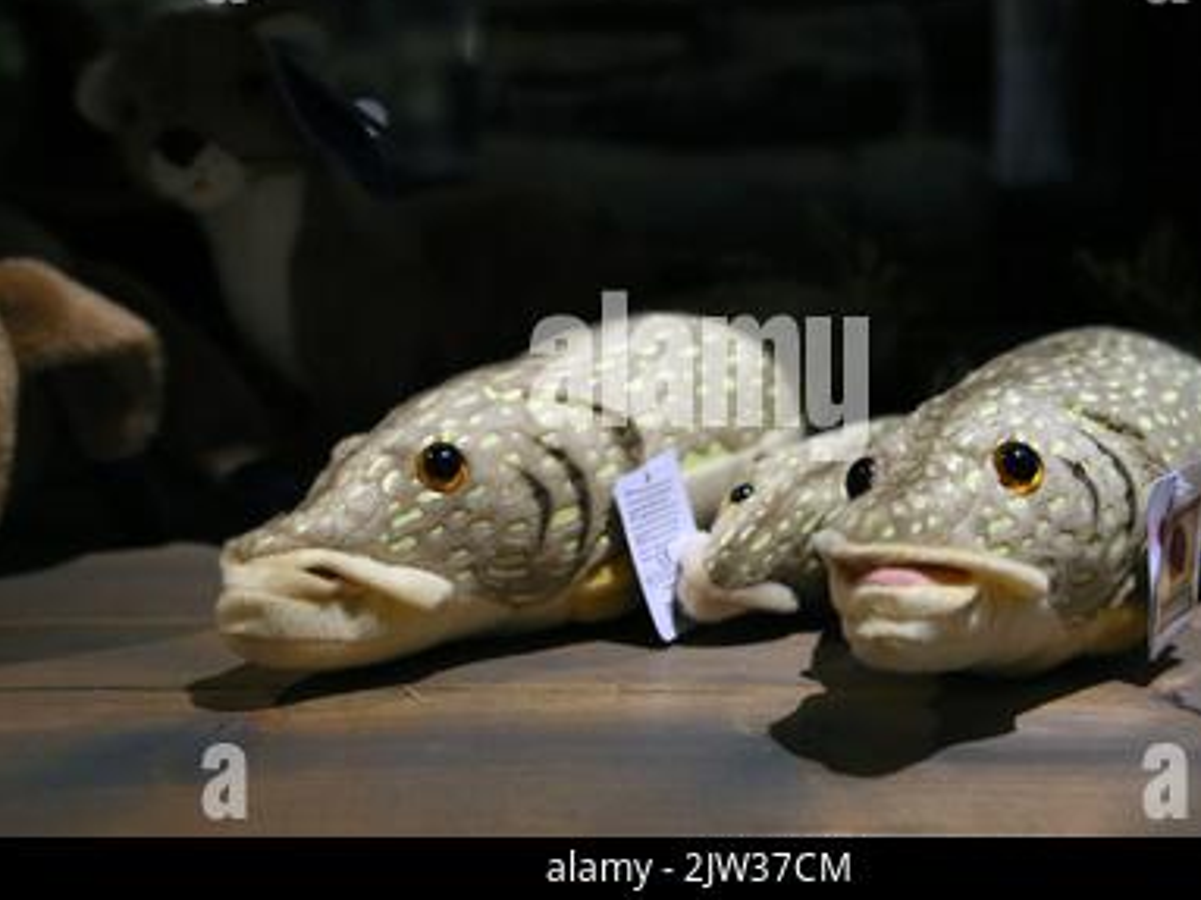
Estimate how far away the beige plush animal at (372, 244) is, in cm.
106.3
